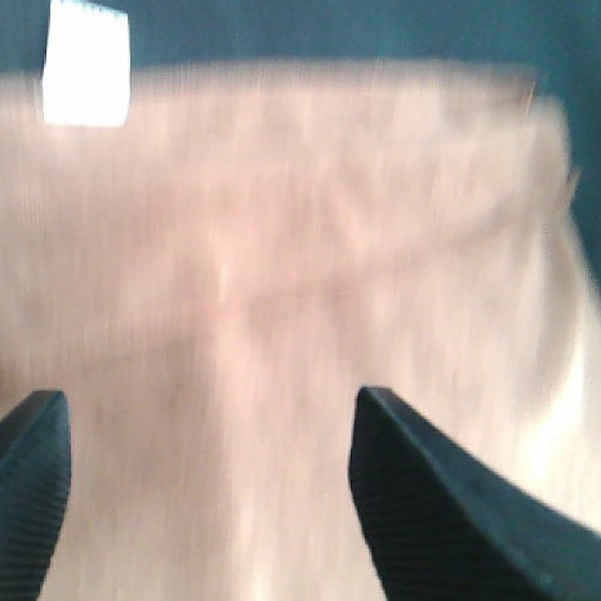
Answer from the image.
1. How far sideways must you move the gripper to be aligned with the tag seen at (87,83) in centimeters? Use a full sentence.
Measured left/right from the fingertips, the tag seen at (87,83) sits 3.8 cm left.
2. How far is the tag seen at (87,83) in front of your fingers, counting only the gripper's forward direction in centimeters? Use a full sentence.
Measured along the approach axis, the fingertips are short of the tag seen at (87,83) by 11.5 cm.
3. I want to point straight at the tag seen at (87,83). In my camera view, up or down? Use a full sentence.
Going by the hand-eye camera, the hand must shift toward the tag seen at (87,83) up.
